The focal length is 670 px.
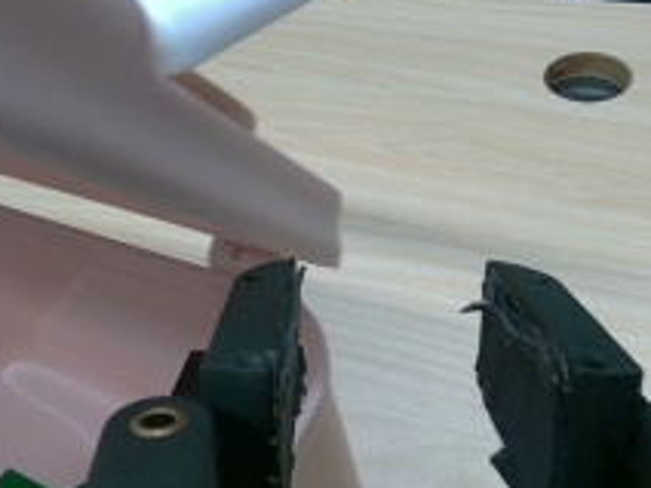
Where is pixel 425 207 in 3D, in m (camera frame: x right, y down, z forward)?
(0.052, -0.019, 0.352)

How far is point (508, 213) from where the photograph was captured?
0.34m

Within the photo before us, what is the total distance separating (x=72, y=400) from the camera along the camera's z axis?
306mm

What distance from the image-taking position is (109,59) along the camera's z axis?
9.0 centimetres

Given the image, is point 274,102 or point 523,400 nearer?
point 523,400

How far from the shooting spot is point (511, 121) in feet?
1.26

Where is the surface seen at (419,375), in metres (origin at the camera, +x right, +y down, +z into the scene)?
(0.041, 0.057, 0.287)

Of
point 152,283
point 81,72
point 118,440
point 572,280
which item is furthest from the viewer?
point 572,280

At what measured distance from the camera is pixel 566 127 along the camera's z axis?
37.3cm

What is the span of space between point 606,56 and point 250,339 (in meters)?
0.40

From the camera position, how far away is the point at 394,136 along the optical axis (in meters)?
0.39

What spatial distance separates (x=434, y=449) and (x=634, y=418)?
203mm

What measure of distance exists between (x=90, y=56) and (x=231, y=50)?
16.42 inches

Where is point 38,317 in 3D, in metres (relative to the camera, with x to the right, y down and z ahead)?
(-0.129, 0.033, 0.301)

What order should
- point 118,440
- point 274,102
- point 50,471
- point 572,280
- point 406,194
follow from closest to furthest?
point 118,440
point 50,471
point 572,280
point 406,194
point 274,102

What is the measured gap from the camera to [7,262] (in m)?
0.24

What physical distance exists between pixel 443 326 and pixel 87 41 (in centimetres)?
23.9

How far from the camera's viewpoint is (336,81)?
1.436 feet

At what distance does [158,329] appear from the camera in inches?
8.83

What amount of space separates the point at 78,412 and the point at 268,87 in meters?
0.24

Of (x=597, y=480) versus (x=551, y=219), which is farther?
(x=551, y=219)

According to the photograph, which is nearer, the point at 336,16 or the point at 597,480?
the point at 597,480

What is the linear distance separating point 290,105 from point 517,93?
0.14 m
